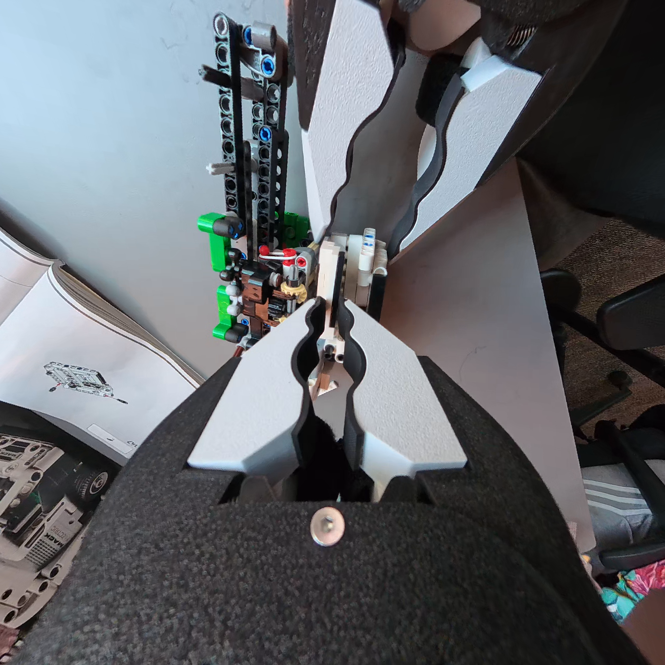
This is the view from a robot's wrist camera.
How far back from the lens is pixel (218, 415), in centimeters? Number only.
7.5

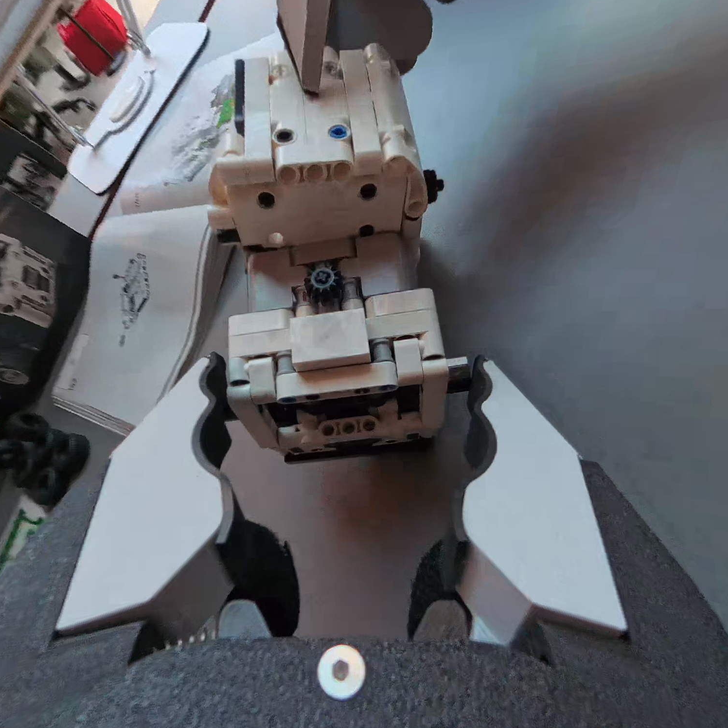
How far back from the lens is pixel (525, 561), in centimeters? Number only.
6.6

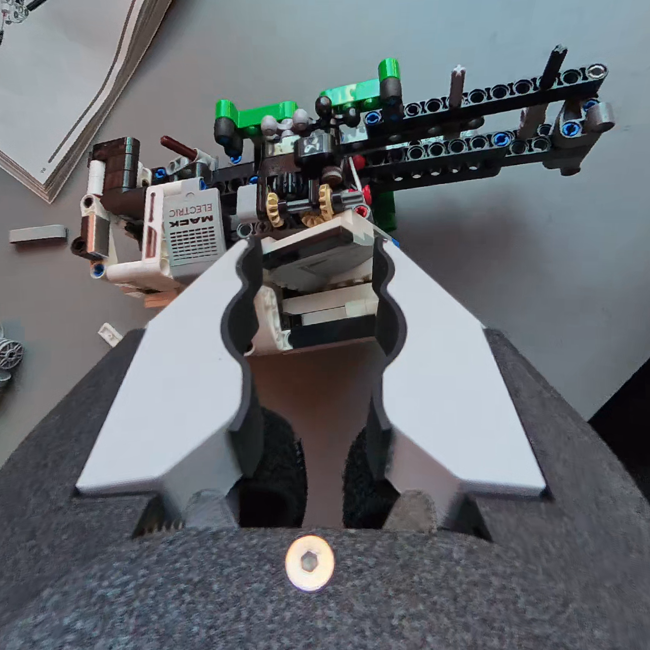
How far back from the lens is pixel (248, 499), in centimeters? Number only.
23.0

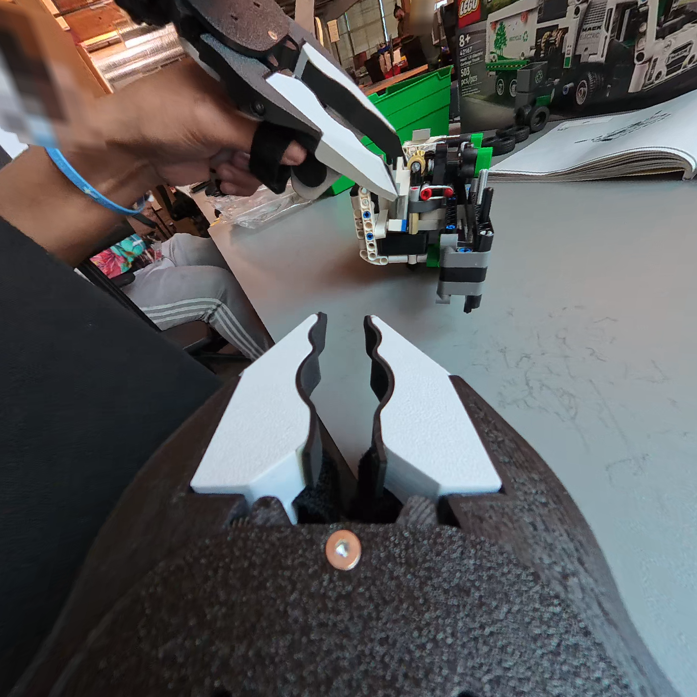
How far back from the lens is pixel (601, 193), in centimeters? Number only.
25.8

